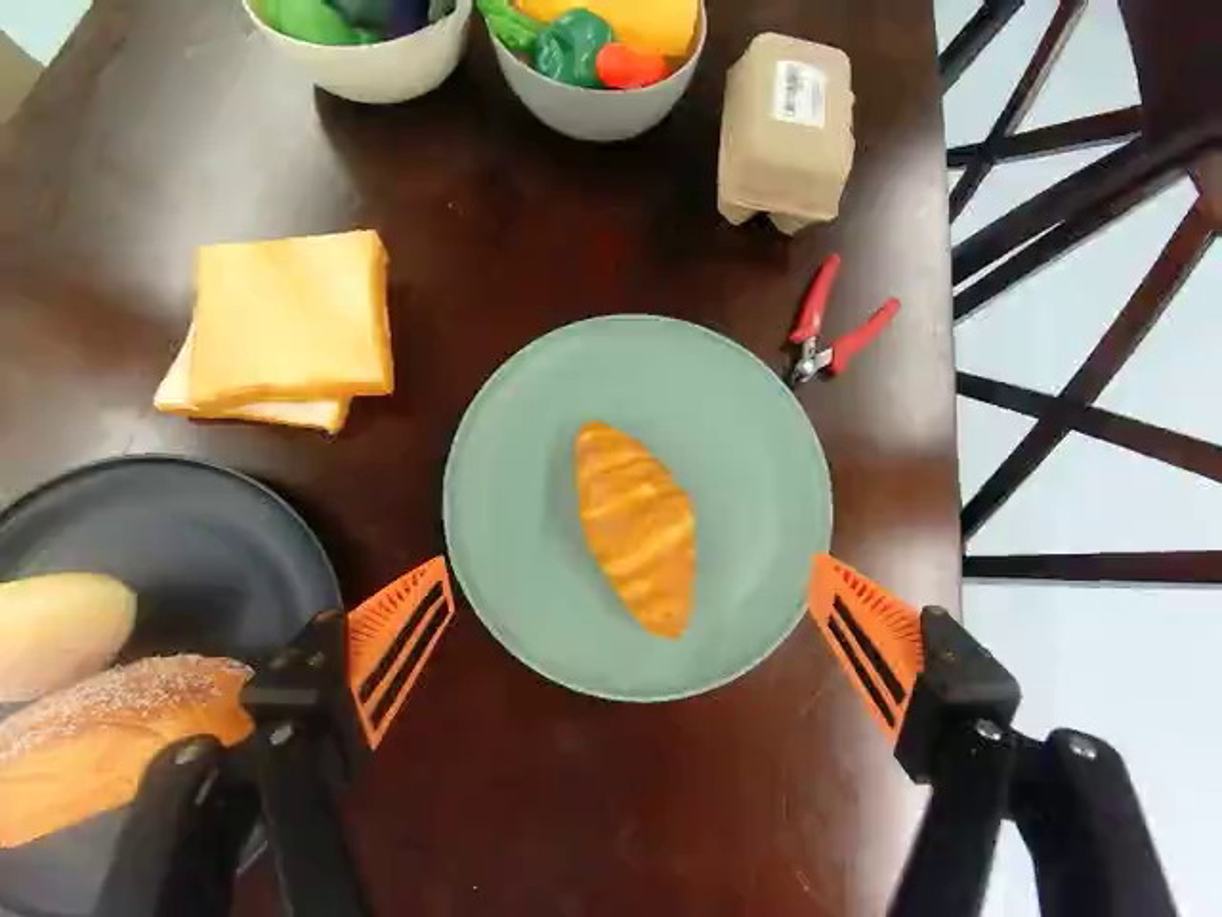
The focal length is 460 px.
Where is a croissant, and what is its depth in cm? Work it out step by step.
Pixel: (634, 528)
Endpoints: (629, 436), (648, 632)
Size in pixels = sqrt((648 - 629)**2 + (632 - 436)**2) = 197 px
Real size ~ 12.2 cm
Depth = focal length * real size / size in pixels = 460 * 12.2 / 197 = 28.5 cm
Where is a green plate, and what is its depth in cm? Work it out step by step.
Pixel: (514, 461)
Endpoints: (443, 509), (831, 509)
Size in pixels = 831 - 443 = 388 px
Real size ~ 25.9 cm
Depth = focal length * real size / size in pixels = 460 * 25.9 / 388 = 30.7 cm
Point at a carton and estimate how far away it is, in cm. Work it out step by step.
Pixel: (785, 128)
Endpoints: (720, 127), (854, 142)
Size in pixels = sqrt((854 - 720)**2 + (142 - 127)**2) = 135 px
Real size ~ 10.0 cm
Depth = focal length * real size / size in pixels = 460 * 10.0 / 135 = 34.1 cm
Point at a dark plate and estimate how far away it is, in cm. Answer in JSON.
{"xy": [180, 509], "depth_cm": 28.3}
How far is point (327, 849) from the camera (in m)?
0.08
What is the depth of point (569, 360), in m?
0.33
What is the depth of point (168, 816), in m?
0.09
